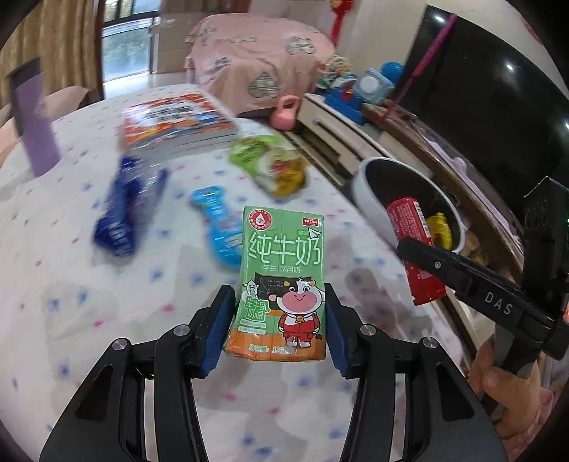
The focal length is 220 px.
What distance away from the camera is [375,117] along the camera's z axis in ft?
2.843

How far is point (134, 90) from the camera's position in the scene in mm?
1810

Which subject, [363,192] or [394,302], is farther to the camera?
[363,192]

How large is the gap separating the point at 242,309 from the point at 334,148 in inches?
48.68

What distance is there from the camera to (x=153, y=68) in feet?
7.211

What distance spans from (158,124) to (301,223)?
278 mm

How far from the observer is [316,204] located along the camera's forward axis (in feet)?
0.840

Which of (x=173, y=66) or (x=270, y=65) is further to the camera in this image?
(x=173, y=66)

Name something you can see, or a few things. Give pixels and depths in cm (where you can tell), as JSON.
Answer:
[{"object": "blue wrapper", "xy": [122, 210], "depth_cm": 15.5}, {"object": "purple bottle", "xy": [34, 120]}, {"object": "green milk carton", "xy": [282, 280], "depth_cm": 10.6}, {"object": "light-blue pouch", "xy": [221, 227], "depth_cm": 19.3}, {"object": "green-yellow pouch", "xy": [274, 166], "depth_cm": 25.1}, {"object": "can", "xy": [408, 220], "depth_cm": 15.5}]

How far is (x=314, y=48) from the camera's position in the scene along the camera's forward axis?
1052 millimetres

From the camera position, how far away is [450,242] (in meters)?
0.268

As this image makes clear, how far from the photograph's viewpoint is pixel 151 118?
269 millimetres

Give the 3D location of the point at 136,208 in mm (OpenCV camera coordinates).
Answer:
(-120, -22, 165)

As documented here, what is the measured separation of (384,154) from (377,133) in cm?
16.6

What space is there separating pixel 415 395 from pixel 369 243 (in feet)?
0.662

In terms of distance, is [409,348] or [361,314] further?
[361,314]

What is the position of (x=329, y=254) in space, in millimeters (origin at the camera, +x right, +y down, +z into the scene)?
(57, 21, 217)

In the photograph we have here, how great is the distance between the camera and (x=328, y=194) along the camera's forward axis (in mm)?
271
